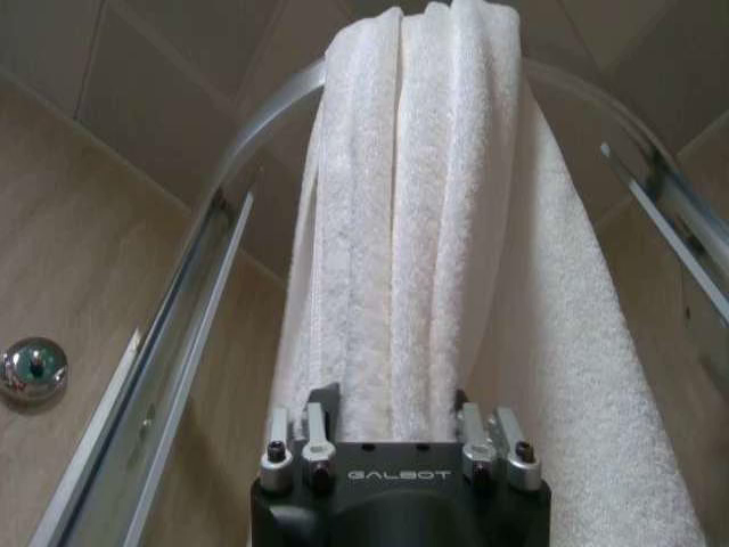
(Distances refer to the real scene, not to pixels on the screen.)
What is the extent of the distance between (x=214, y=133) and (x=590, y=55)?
0.875 meters

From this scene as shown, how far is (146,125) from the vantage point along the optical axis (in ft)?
2.970

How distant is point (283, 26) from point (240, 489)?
75.3 centimetres

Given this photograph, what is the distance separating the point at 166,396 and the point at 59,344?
528 millimetres

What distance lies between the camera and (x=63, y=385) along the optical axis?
0.665 meters

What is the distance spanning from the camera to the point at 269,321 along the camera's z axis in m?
1.047

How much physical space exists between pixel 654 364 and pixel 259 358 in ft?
2.993

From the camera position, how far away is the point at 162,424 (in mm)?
324

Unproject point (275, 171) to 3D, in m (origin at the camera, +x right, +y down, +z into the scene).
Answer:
(-0.234, -0.201, 0.930)

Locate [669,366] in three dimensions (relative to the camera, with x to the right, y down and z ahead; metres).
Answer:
(0.618, 0.136, 0.757)

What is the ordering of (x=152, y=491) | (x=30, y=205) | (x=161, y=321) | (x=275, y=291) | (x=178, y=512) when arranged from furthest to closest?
(x=275, y=291), (x=30, y=205), (x=178, y=512), (x=161, y=321), (x=152, y=491)

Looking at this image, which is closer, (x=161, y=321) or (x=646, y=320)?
(x=161, y=321)

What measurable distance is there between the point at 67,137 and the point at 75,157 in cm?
4.7

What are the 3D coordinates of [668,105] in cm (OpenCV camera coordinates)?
(69.0, -29.8, 84.9)

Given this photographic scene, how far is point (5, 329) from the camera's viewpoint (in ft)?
2.136

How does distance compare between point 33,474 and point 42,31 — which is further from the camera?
point 42,31

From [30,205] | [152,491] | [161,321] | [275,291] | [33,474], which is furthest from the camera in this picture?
[275,291]

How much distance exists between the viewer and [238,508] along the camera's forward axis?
780mm

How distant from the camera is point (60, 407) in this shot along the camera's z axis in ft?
2.133

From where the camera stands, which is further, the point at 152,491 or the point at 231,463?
the point at 231,463

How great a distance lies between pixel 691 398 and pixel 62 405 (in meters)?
1.171

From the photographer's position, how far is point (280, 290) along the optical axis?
1.104 metres

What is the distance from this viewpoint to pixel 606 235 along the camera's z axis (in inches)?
38.05
